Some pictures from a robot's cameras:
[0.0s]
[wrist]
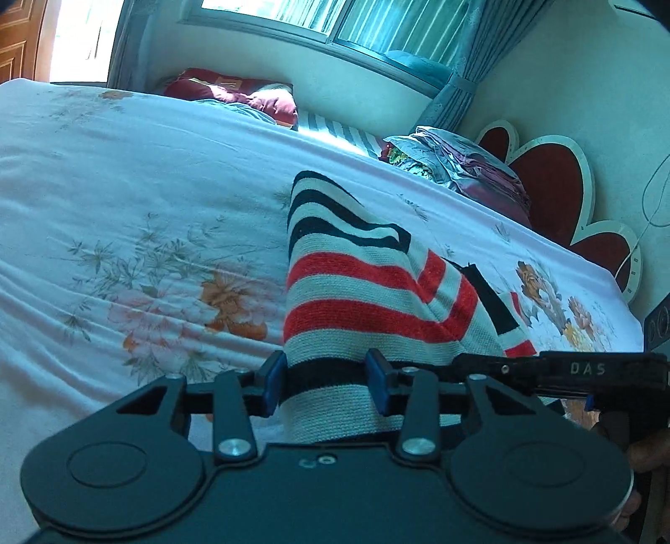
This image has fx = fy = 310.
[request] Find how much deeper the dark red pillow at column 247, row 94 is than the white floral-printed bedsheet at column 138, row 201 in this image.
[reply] It's 101.3 centimetres deeper.
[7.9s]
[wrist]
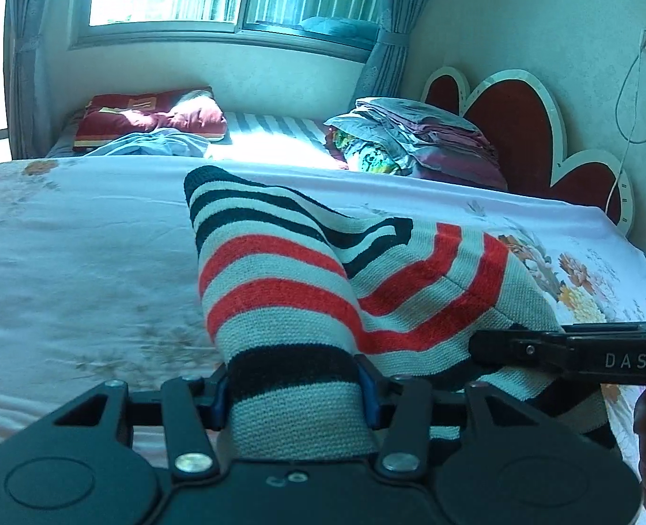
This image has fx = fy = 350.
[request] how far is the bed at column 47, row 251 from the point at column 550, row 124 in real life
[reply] Looks like 163.0 centimetres.
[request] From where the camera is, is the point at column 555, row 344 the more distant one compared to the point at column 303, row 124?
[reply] No
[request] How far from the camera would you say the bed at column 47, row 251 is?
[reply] That's 28.3 centimetres.
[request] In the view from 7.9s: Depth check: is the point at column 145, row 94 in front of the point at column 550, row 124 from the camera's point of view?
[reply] No
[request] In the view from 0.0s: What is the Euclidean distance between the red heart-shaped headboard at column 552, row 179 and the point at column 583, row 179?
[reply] approx 19.9 centimetres
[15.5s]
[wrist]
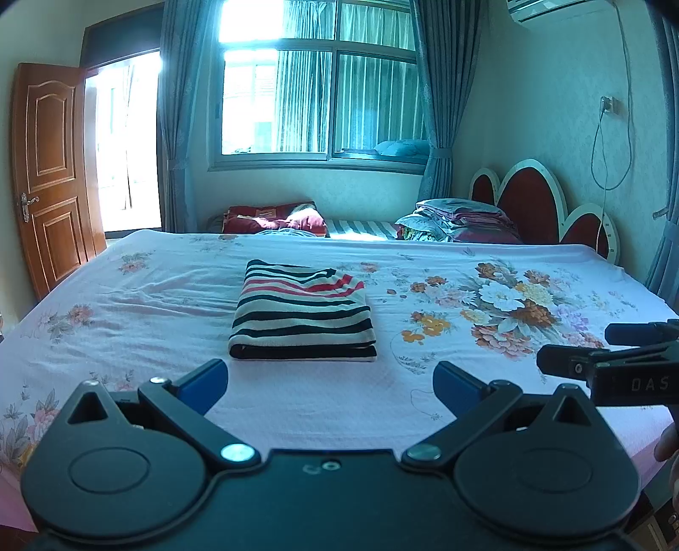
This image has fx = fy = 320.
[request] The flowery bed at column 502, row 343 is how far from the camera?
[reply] 51.3 centimetres or so.
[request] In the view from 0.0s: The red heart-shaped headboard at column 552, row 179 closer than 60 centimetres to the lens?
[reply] No
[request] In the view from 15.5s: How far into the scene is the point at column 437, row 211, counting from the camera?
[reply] The point at column 437, row 211 sits about 162.8 centimetres away.
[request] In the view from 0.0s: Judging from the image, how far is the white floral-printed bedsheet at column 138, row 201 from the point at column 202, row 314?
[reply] 13.6 centimetres or so.
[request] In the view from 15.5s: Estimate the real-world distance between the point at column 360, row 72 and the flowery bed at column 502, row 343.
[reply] Estimated: 226.0 centimetres.
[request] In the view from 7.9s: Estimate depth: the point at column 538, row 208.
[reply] Roughly 69.3 centimetres.
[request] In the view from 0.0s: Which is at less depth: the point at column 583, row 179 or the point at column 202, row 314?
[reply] It's the point at column 202, row 314.
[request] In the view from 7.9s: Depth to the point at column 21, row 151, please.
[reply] The camera is 120.5 centimetres from the point at column 21, row 151.
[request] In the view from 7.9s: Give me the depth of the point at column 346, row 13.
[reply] Estimated at 173.9 centimetres.
